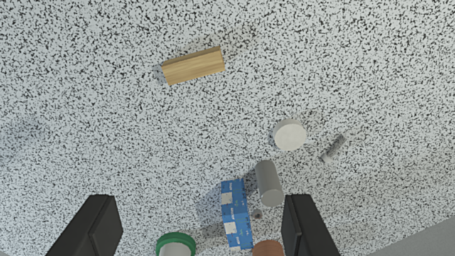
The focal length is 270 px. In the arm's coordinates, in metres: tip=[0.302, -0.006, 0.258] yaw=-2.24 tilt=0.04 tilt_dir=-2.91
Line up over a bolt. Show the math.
Bolt: at (334, 149)
Going straight down, the gripper lands at: (212, 37)
Error right in the image ≈ 0.214 m
Error up in the image ≈ -0.195 m
Image right, in the arm's axes = (cos(yaw), sin(yaw)) = (cos(-2.24), sin(-2.24)) = (-0.620, -0.784)
Image up, in the arm's axes = (-sin(yaw), cos(yaw)) = (0.784, -0.620)
Move = error right · image right + error up · image up = 0.214 · (-0.620, -0.784) + (-0.195) · (0.784, -0.620) = (-0.286, -0.047) m
New position = tip + move = (0.302, -0.006) + (-0.286, -0.047) = (0.016, -0.053) m
Length of the move = √((-0.286)² + (-0.047)²) = 0.290 m
Already lined up (within 0.02 m)? 0.290 ≥ 0.02, so no
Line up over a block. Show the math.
Block: at (193, 65)
Going straight down, the gripper lands at: (212, 37)
Error right in the image ≈ -0.028 m
Error up in the image ≈ -0.032 m
Image right, in the arm's axes = (cos(yaw), sin(yaw)) = (cos(-2.24), sin(-2.24)) = (-0.620, -0.784)
Image up, in the arm's axes = (-sin(yaw), cos(yaw)) = (0.784, -0.620)
Move = error right · image right + error up · image up = -0.028 · (-0.620, -0.784) + (-0.032) · (0.784, -0.620) = (-0.008, 0.042) m
New position = tip + move = (0.302, -0.006) + (-0.008, 0.042) = (0.294, 0.036) m
Length of the move = √((-0.008)² + 0.042²) = 0.043 m
Already lined up (within 0.02 m)? 0.043 ≥ 0.02, so no
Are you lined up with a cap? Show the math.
Cap: at (288, 134)
Going straight down, the gripper lands at: (212, 37)
Error right in the image ≈ 0.126 m
Error up in the image ≈ -0.158 m
Image right, in the arm's axes = (cos(yaw), sin(yaw)) = (cos(-2.24), sin(-2.24)) = (-0.620, -0.784)
Image up, in the arm's axes = (-sin(yaw), cos(yaw)) = (0.784, -0.620)
Move = error right · image right + error up · image up = 0.126 · (-0.620, -0.784) + (-0.158) · (0.784, -0.620) = (-0.202, -0.001) m
New position = tip + move = (0.302, -0.006) + (-0.202, -0.001) = (0.100, -0.007) m
Length of the move = √((-0.202)² + (-0.001)²) = 0.202 m
Lined up (within 0.02 m)? 0.202 ≥ 0.02, so no
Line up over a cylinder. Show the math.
Cylinder: at (269, 183)
Going straight down, the gripper lands at: (212, 37)
Error right in the image ≈ 0.089 m
Error up in the image ≈ -0.223 m
Image right, in the arm's axes = (cos(yaw), sin(yaw)) = (cos(-2.24), sin(-2.24)) = (-0.620, -0.784)
Image up, in the arm's axes = (-sin(yaw), cos(yaw)) = (0.784, -0.620)
Move = error right · image right + error up · image up = 0.089 · (-0.620, -0.784) + (-0.223) · (0.784, -0.620) = (-0.230, 0.068) m
New position = tip + move = (0.302, -0.006) + (-0.230, 0.068) = (0.072, 0.062) m
Length of the move = √((-0.230)² + 0.068²) = 0.240 m
Already lined up (within 0.02 m)? 0.240 ≥ 0.02, so no
